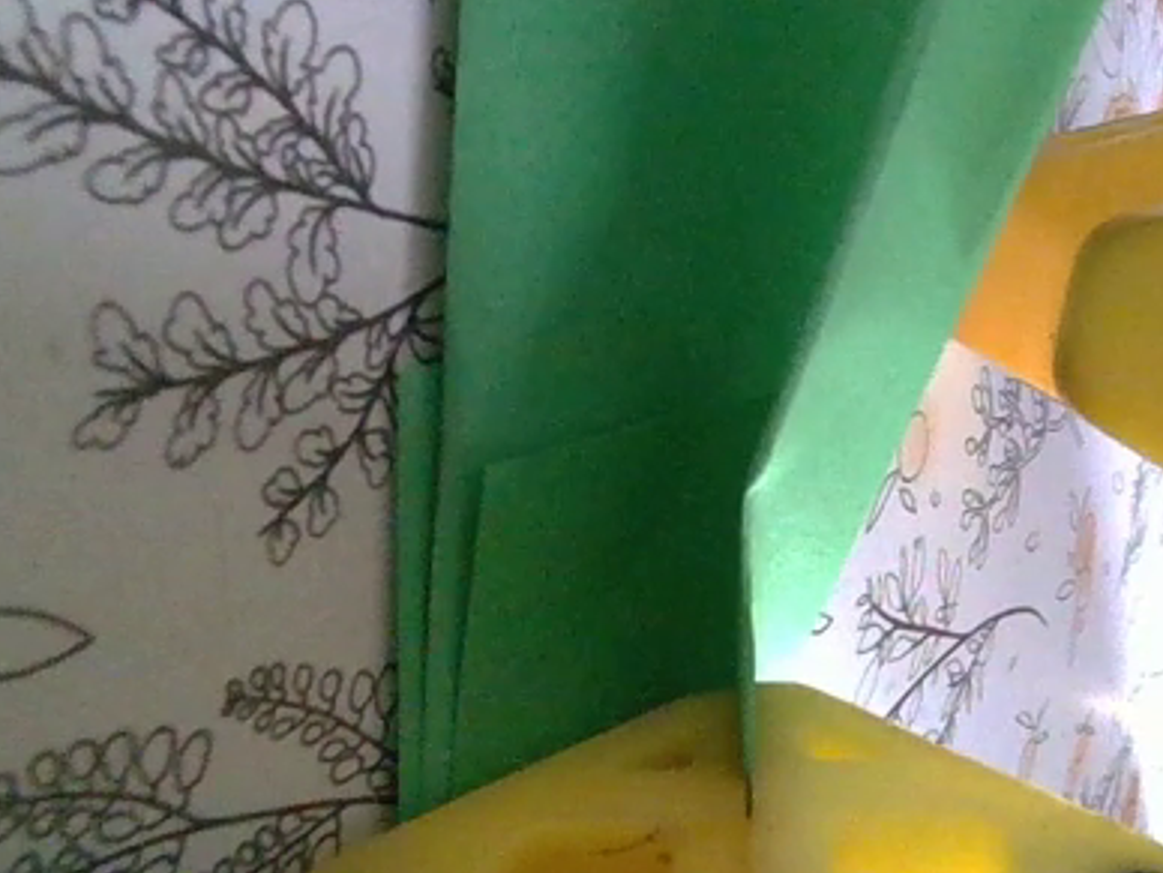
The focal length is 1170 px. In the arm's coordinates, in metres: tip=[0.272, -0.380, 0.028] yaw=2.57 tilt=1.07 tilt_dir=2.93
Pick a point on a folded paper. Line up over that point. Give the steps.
Folded paper: pixel (660, 109)
Going straight down, the gripper lands at: (641, 717)
Error right in the picture: about -0.006 m
Error up in the picture: about 0.051 m
Picture right, in the arm's axes = (cos(yaw), sin(yaw)) = (cos(2.57), sin(2.57)) = (-0.841, 0.541)
Picture up, in the arm's axes = (-sin(yaw), cos(yaw)) = (-0.541, -0.841)
Move = error right * picture right + error up * picture up = -0.006 * (-0.841, 0.541) + 0.051 * (-0.541, -0.841) = (-0.023, -0.046) m
Target = tip + move = (0.272, -0.380) + (-0.023, -0.046) = (0.249, -0.426) m
Distance to move = sqrt((-0.023)^2 + (-0.046)^2) = 0.051 m
Lined up before the move (within 0.02 m)? 0.051 >= 0.02, so no
